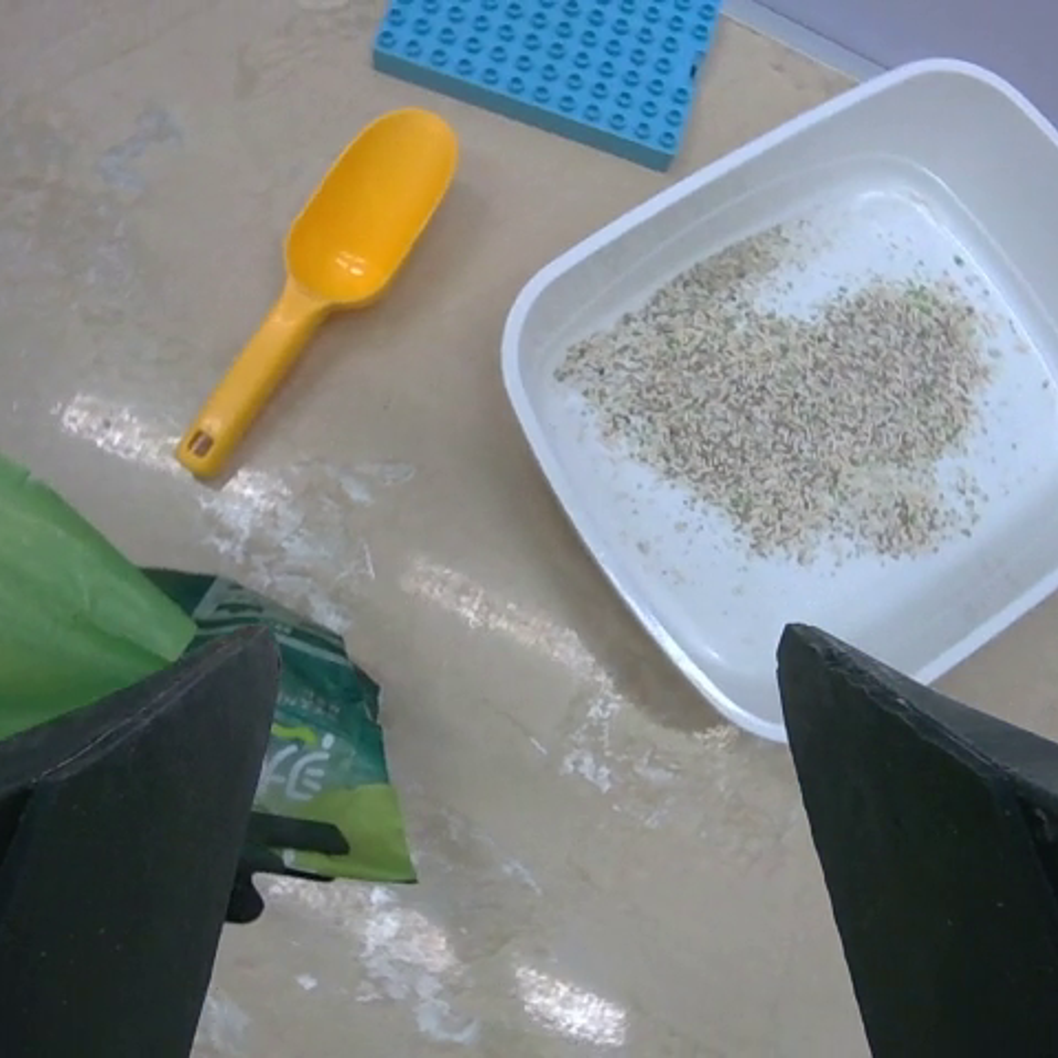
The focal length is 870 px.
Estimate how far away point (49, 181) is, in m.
0.49
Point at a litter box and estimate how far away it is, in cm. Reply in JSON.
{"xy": [929, 175], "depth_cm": 54.0}
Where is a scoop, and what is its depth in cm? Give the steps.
Position in the image: (362, 221)
Edge pixels: (190, 471), (436, 115)
Size in pixels = sqrt((436 - 190)^2 + (471 - 115)^2) = 433 px
Actual size: about 22.9 cm
Distance = focal length * actual size / size in pixels = 870 * 22.9 / 433 = 46.0 cm
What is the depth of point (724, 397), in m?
0.51
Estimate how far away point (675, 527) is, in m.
0.49
